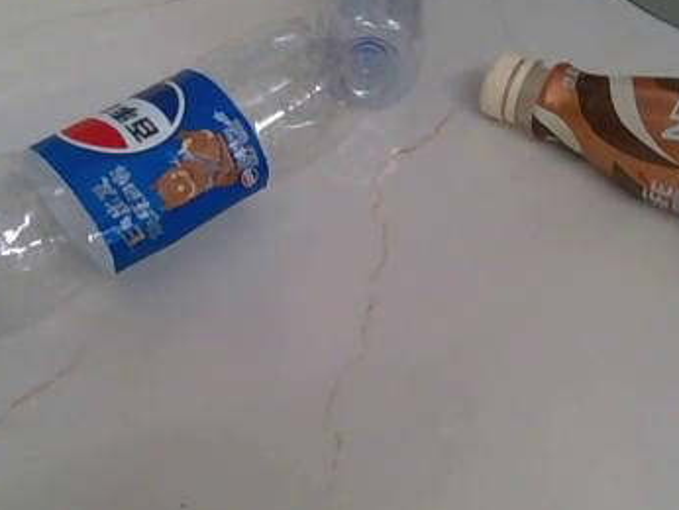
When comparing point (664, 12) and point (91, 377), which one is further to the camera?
point (664, 12)

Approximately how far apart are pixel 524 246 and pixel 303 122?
11.4 cm

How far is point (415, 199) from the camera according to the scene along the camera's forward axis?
0.365 metres

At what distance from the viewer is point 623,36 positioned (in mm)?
462

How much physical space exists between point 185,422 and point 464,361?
0.113 meters

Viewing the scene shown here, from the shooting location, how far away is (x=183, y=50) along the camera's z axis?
1.381ft

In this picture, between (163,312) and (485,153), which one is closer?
(163,312)

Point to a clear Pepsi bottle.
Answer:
[87, 208]

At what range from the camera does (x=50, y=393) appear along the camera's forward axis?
0.286m

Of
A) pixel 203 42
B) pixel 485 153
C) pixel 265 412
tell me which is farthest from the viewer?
pixel 203 42

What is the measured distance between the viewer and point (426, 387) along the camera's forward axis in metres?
0.300

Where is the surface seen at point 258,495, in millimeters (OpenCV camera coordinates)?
(-29, 85, 267)

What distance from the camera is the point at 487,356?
312 millimetres

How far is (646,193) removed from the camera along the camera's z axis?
0.359m

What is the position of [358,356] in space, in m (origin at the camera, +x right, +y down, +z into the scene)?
(0.007, 0.041, 0.307)

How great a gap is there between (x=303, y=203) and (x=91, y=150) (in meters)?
0.102

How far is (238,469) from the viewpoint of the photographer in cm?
27.2

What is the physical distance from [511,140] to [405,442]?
0.591 ft
